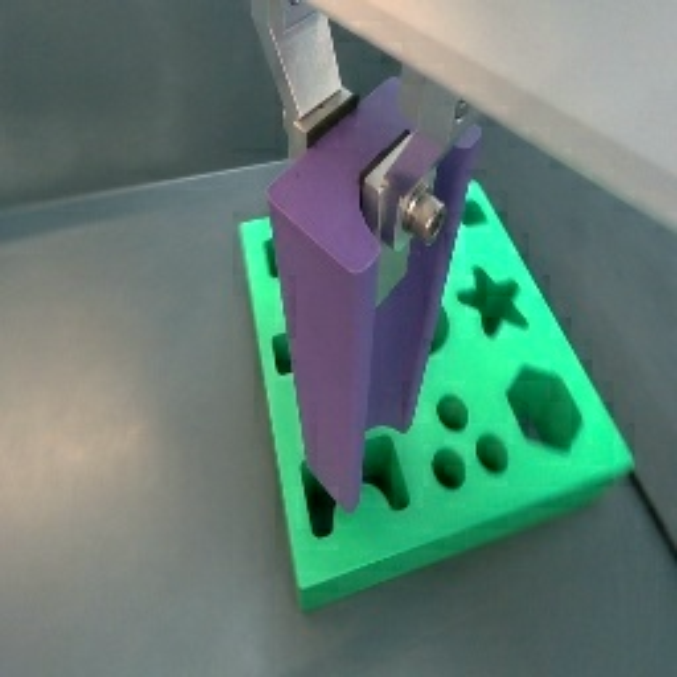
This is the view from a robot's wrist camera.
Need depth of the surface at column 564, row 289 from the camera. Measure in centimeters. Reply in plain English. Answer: The distance from the camera to the surface at column 564, row 289 is 37.5 centimeters.
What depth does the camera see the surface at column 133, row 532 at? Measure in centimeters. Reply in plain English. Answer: The camera is separated from the surface at column 133, row 532 by 28.1 centimeters.
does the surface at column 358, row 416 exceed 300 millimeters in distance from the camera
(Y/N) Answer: N
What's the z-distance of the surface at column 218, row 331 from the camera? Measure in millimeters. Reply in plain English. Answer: The depth of the surface at column 218, row 331 is 362 millimeters.
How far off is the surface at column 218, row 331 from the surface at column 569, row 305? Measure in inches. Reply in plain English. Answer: The surface at column 569, row 305 and the surface at column 218, row 331 sit about 12.4 inches from each other.
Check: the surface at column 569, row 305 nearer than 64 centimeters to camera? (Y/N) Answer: Y
